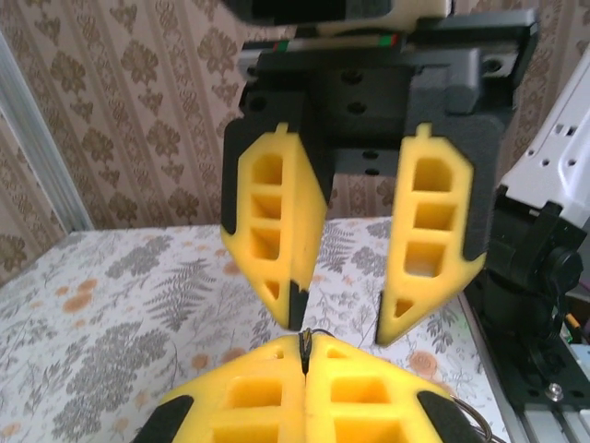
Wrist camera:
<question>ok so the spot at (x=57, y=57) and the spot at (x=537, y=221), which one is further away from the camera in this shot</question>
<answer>spot at (x=57, y=57)</answer>
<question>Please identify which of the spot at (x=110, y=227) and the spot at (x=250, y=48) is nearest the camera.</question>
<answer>spot at (x=250, y=48)</answer>
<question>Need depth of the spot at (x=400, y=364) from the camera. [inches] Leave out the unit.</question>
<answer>14.4</answer>
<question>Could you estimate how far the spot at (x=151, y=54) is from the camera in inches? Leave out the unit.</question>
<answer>23.5</answer>
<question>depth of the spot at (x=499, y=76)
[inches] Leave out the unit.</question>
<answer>4.5</answer>
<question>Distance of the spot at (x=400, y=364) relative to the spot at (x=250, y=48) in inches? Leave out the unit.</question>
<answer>13.3</answer>
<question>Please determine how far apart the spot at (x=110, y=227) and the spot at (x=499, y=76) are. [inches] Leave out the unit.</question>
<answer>33.2</answer>
